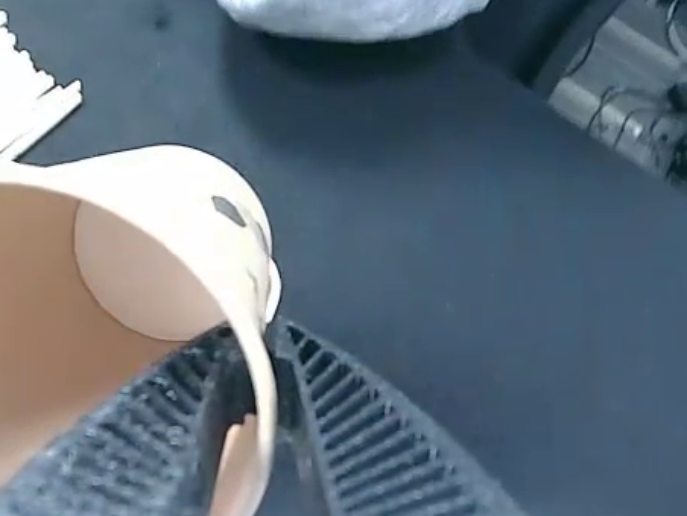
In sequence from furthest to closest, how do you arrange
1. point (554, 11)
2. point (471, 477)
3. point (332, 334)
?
point (554, 11) → point (332, 334) → point (471, 477)

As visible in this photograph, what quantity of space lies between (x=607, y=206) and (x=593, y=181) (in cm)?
1.9

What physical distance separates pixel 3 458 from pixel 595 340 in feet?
1.161

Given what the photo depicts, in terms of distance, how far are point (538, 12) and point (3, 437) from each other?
64.2 centimetres

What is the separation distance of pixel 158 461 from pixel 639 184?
453 millimetres

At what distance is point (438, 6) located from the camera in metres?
0.482

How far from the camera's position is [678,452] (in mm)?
409

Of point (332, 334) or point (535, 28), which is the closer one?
point (332, 334)

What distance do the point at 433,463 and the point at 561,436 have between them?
0.325 metres

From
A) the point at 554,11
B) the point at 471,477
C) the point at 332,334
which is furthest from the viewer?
the point at 554,11

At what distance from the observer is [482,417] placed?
0.391 meters

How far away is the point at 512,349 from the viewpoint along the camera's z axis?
0.412 meters

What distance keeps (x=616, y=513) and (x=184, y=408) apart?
346 millimetres

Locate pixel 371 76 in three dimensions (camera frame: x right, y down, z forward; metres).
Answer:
(0.019, -0.124, 0.470)

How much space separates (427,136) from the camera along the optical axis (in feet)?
1.509

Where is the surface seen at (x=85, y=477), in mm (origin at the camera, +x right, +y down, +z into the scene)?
(-34, 29, 91)

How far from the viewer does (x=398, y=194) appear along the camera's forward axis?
43.7 centimetres

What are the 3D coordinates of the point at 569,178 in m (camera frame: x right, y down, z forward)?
(0.150, -0.053, 0.470)

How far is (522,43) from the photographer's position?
0.699 meters

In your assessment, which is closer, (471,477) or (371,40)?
(471,477)

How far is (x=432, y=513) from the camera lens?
0.295 ft

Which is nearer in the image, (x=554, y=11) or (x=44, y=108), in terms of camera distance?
(x=44, y=108)

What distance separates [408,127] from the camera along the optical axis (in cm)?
46.0
